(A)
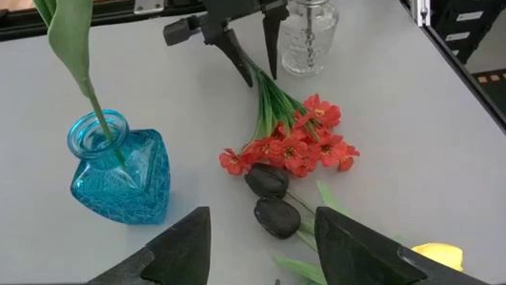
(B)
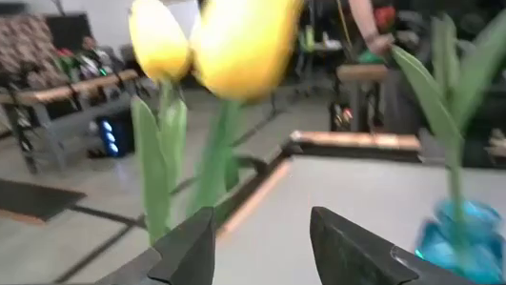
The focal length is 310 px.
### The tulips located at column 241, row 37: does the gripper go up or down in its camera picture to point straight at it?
up

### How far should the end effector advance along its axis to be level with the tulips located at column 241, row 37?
0.019m

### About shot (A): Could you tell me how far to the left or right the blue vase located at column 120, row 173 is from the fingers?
left by 0.101m

